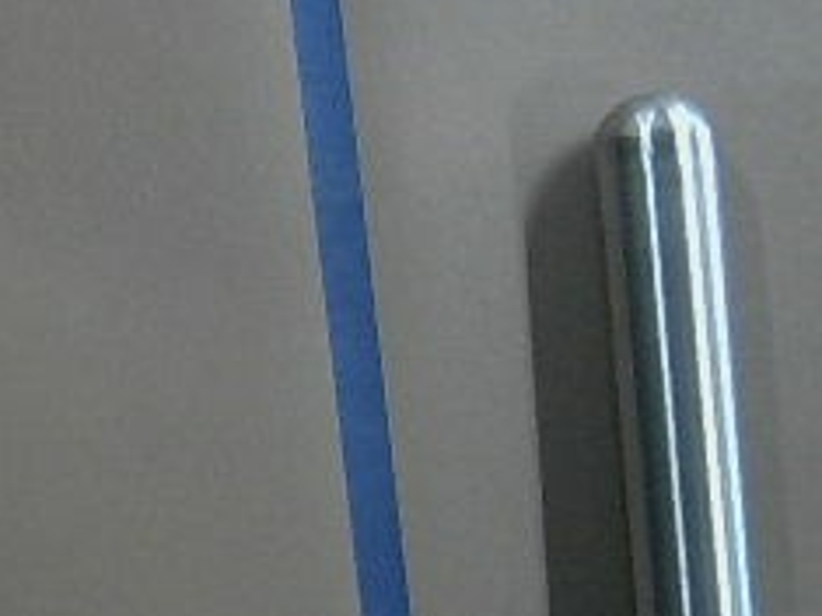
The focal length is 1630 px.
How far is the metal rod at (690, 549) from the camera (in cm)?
31.2
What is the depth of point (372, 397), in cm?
32.5
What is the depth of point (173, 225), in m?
0.322
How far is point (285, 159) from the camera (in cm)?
32.2
